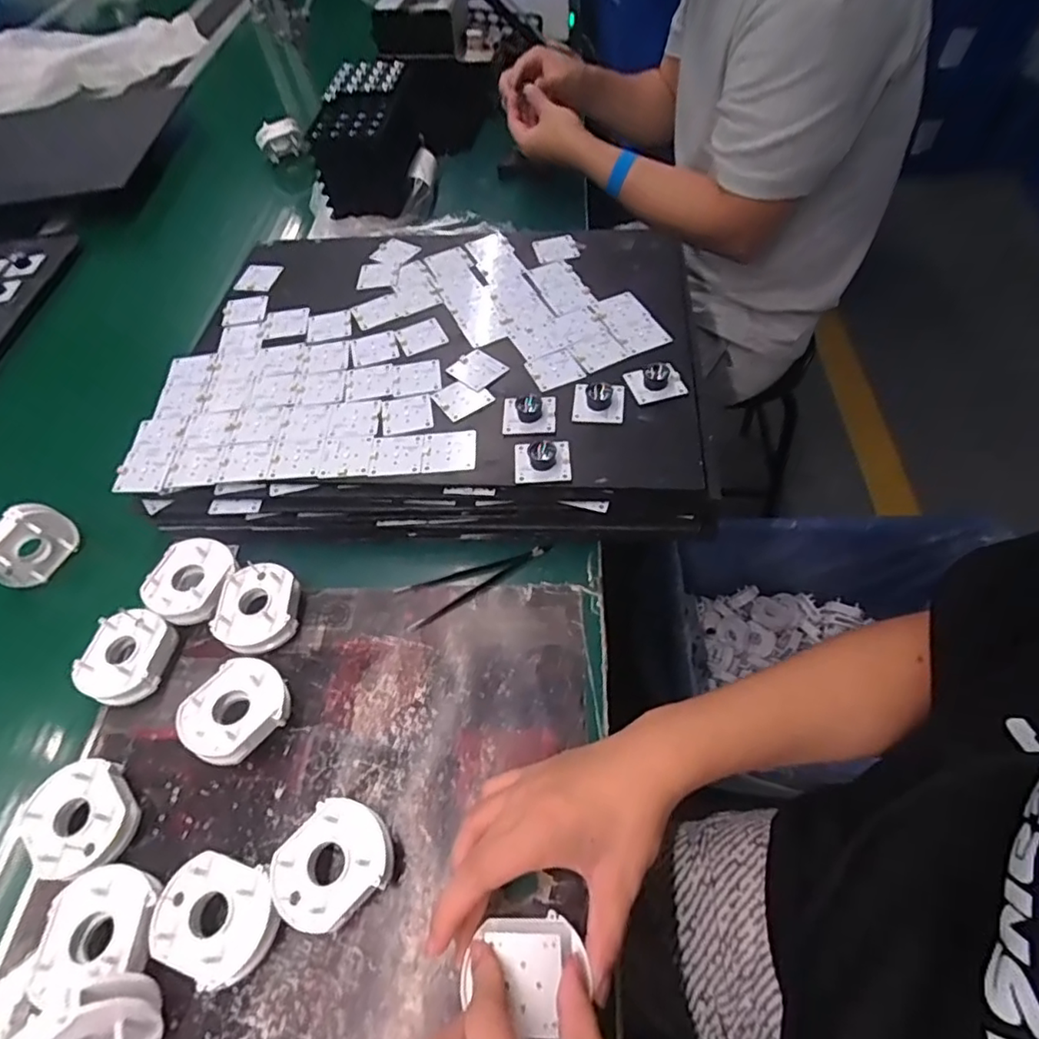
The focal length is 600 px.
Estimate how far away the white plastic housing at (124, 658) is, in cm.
47.1
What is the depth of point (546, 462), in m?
0.470
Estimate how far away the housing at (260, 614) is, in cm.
48.7
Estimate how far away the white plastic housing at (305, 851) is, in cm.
37.9
